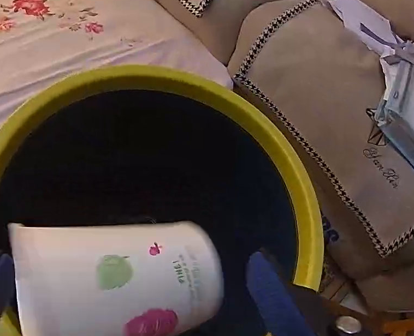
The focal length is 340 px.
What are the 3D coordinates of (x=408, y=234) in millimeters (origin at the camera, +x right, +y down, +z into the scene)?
(480, 147, 673)

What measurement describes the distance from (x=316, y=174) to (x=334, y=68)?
26.9 cm

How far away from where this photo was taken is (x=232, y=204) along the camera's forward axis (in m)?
0.29

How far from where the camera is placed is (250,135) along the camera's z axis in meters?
0.26

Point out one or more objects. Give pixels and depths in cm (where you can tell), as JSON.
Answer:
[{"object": "bin", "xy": [304, 213], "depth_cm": 23.4}, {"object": "paper cup", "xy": [115, 296]}]

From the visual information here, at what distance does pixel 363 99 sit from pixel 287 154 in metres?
0.56

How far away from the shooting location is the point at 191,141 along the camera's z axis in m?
0.28

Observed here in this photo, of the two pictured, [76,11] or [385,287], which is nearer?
[385,287]

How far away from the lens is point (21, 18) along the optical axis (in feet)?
2.71

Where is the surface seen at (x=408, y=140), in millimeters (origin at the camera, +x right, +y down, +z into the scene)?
(442, -57, 629)

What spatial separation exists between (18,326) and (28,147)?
11.5 centimetres

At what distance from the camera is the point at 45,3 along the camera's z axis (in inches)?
34.84

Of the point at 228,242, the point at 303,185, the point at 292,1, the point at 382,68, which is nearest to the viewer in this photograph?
the point at 303,185

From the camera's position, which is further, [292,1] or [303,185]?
[292,1]

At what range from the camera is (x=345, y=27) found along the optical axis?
75.3 cm

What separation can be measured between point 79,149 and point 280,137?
15.2cm

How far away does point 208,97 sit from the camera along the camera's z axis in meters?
0.25

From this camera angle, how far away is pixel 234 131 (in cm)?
26.2
